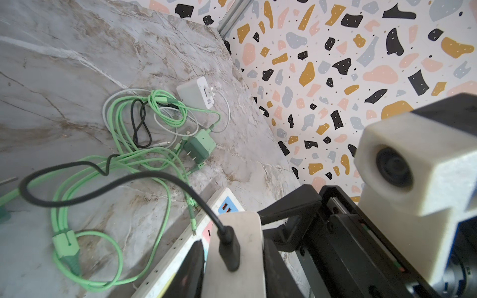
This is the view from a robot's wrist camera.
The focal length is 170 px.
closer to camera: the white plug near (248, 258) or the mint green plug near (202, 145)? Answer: white plug
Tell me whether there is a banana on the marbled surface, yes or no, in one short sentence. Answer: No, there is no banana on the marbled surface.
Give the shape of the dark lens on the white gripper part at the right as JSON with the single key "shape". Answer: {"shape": "round"}
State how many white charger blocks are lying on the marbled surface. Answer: Just one
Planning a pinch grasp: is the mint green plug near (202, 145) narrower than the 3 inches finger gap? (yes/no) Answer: Yes
